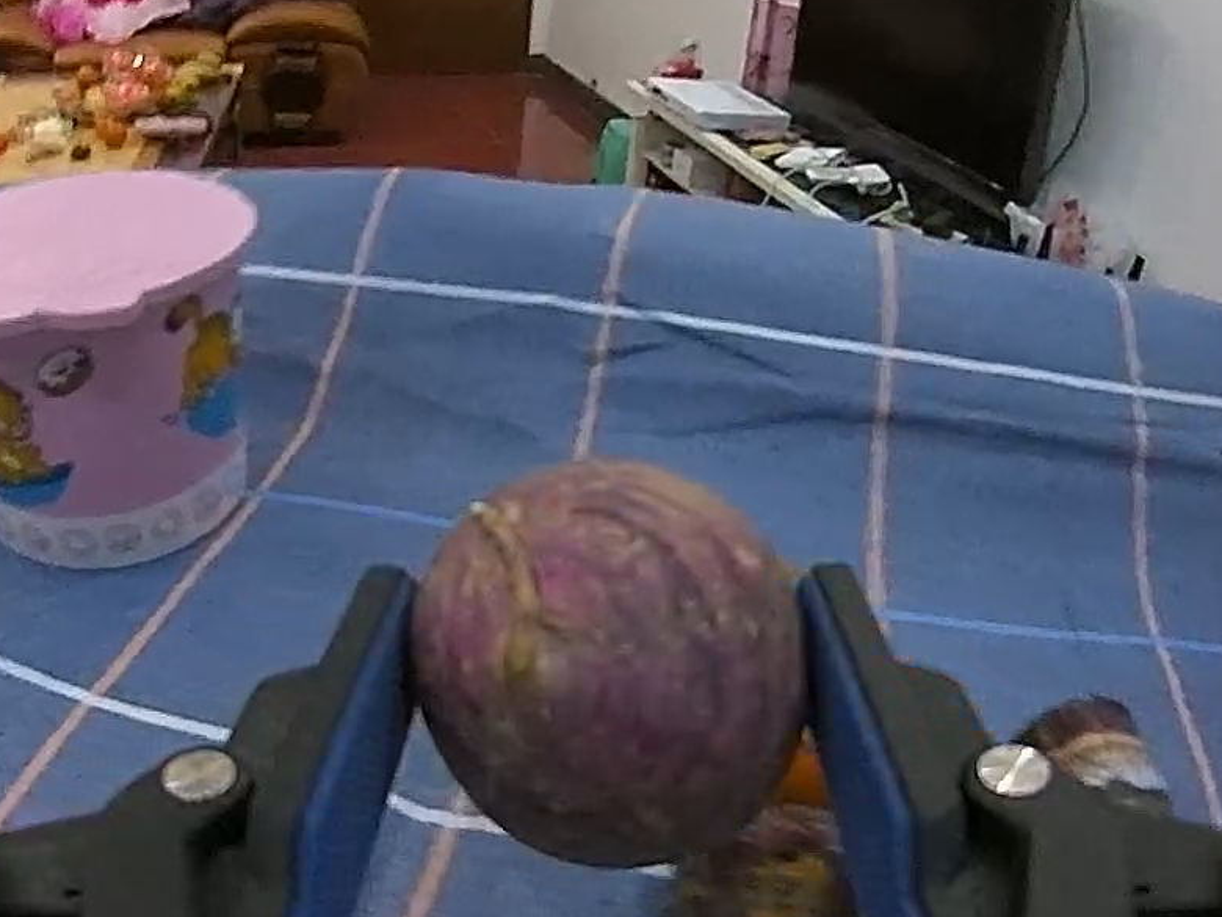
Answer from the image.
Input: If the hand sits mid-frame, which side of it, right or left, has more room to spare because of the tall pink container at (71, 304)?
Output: Right
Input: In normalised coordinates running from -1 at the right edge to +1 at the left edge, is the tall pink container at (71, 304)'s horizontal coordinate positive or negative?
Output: Positive
